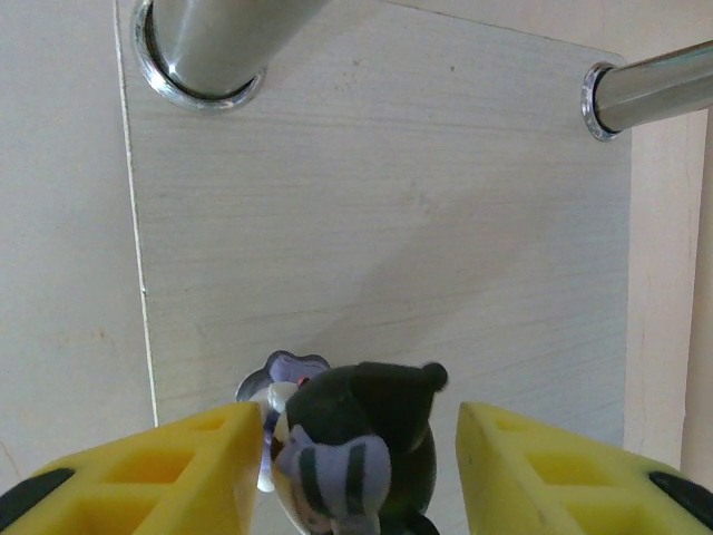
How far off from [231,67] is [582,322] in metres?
0.167

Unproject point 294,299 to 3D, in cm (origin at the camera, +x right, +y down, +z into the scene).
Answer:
(-1.6, 0.9, 12.1)

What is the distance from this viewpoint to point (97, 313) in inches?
6.10

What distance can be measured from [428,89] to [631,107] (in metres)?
0.087

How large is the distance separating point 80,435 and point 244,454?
11.1 cm

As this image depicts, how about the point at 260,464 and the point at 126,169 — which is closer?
the point at 260,464

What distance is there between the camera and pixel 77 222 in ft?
0.492

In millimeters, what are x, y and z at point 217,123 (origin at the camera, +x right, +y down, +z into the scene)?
(-34, -36, 108)

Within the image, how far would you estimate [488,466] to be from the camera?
0.074 m

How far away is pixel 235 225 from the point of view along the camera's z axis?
112 mm

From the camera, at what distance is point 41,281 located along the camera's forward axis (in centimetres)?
14.6

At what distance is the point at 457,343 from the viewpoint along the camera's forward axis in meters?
0.151

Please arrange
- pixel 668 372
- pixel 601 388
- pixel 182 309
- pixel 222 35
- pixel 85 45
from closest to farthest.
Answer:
pixel 222 35 → pixel 182 309 → pixel 85 45 → pixel 601 388 → pixel 668 372

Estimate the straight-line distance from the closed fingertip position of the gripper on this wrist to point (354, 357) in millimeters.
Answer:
38

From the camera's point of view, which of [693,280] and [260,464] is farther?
[693,280]

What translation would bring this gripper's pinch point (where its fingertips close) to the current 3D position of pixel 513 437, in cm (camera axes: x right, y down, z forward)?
(2.6, -0.5, -2.0)

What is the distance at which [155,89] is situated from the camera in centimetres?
10.1

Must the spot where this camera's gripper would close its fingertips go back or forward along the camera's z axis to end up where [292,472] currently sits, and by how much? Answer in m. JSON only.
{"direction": "back", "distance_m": 0.018}

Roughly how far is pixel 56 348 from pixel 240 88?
0.369 feet

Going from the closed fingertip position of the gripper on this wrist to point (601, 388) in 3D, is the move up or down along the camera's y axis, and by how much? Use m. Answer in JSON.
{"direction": "down", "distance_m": 0.020}

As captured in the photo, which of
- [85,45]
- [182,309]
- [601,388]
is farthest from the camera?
[601,388]

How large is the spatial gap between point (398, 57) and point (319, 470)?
0.374 feet

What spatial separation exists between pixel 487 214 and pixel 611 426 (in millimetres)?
126

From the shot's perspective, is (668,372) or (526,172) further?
(668,372)

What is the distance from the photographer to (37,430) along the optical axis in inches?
5.88

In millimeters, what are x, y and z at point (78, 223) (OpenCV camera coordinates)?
(-95, -15, 150)

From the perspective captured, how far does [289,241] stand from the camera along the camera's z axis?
0.390 ft
